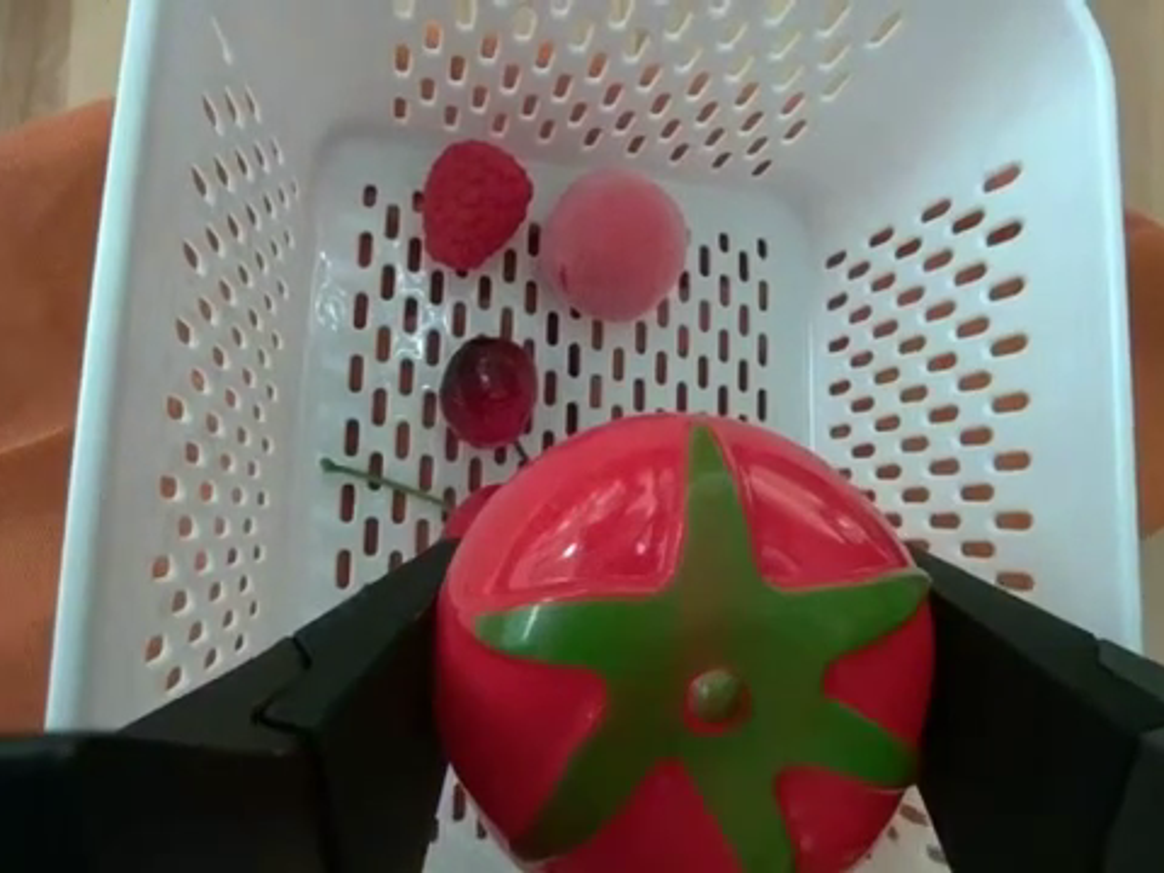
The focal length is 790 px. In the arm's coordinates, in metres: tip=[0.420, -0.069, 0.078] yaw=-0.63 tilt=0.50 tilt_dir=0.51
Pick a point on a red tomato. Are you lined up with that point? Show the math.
Red tomato: at (677, 643)
Going straight down, the gripper lands at: (683, 580)
Offset right in the image ≈ -0.011 m
Offset up in the image ≈ -0.003 m
Image right, in the arm's axes = (cos(yaw), sin(yaw)) = (cos(-0.63), sin(-0.63)) = (0.808, -0.589)
Image up, in the arm's axes = (-sin(yaw), cos(yaw)) = (0.589, 0.808)
Move = offset right * image right + offset up * image up = -0.011 * (0.808, -0.589) + (-0.003) * (0.589, 0.808) = (-0.011, 0.004) m
Target = tip + move = (0.420, -0.069) + (-0.011, 0.004) = (0.409, -0.065) m
Length of the move = sqrt((-0.011)^2 + 0.004^2) = 0.012 m
Lined up (within 0.02 m)? 0.012 < 0.02, so yes
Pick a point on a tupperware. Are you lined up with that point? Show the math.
Tupperware: at (217, 364)
Going straight down, the gripper lands at: (683, 580)
Offset right in the image ≈ -0.068 m
Offset up in the image ≈ 0.032 m
Image right, in the arm's axes = (cos(yaw), sin(yaw)) = (cos(-0.63), sin(-0.63)) = (0.808, -0.589)
Image up, in the arm's axes = (-sin(yaw), cos(yaw)) = (0.589, 0.808)
Move = offset right * image right + offset up * image up = -0.068 * (0.808, -0.589) + 0.032 * (0.589, 0.808) = (-0.036, 0.066) m
Target = tip + move = (0.420, -0.069) + (-0.036, 0.066) = (0.384, -0.003) m
Length of the move = sqrt((-0.036)^2 + 0.066^2) = 0.075 m
Lined up (within 0.02 m)? 0.075 >= 0.02, so no
